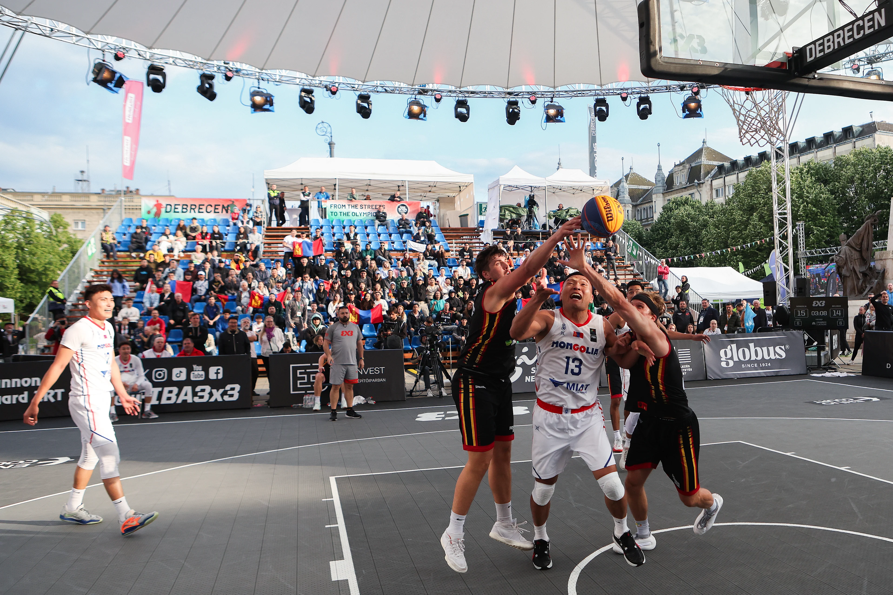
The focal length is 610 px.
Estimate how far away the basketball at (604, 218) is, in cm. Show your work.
Endpoints: (580, 217), (623, 217)
Actual span ≈ 27.4 cm
Span in pixels = 623 - 580 = 43 px
Depth = focal length * actual span / span in pixels = 610 * 27.4 / 43 = 388.7 cm
